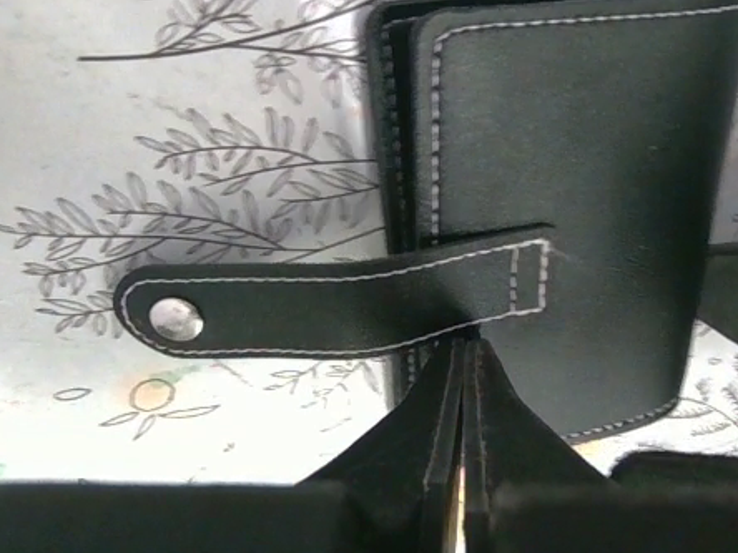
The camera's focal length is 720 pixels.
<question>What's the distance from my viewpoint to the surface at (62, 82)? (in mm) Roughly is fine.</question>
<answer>121 mm</answer>
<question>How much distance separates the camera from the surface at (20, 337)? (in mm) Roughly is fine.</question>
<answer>142 mm</answer>
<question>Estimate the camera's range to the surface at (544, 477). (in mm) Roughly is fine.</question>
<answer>76 mm</answer>
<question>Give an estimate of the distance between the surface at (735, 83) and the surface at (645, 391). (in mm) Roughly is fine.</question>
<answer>78 mm</answer>
